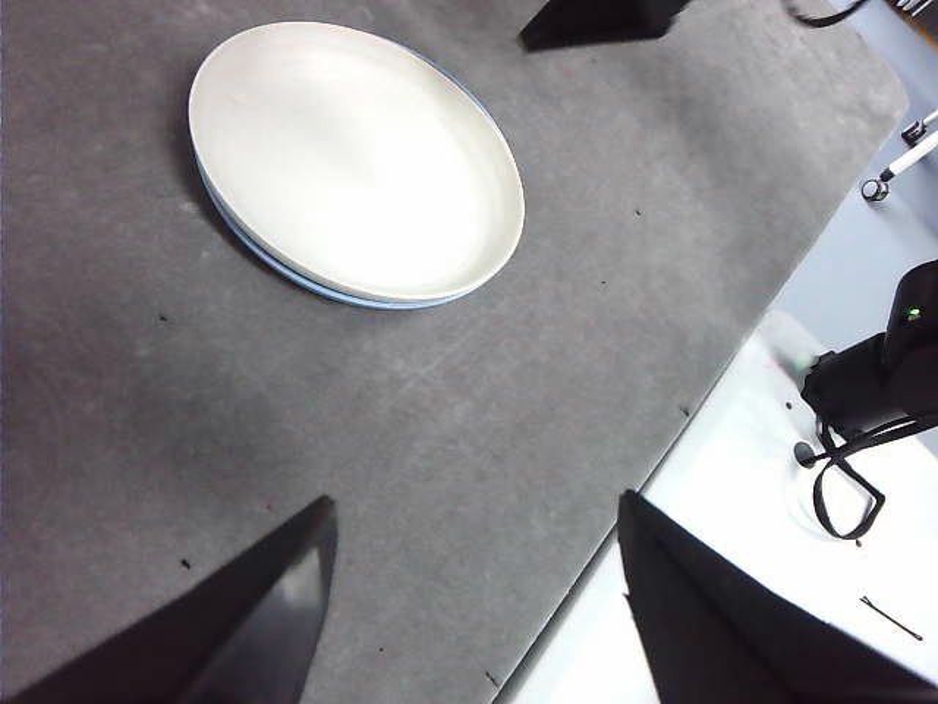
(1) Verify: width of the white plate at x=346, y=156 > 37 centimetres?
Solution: no
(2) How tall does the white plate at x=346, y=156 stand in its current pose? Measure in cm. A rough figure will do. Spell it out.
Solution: three centimetres
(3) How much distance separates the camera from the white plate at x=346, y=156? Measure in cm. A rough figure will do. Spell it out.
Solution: forty-two centimetres
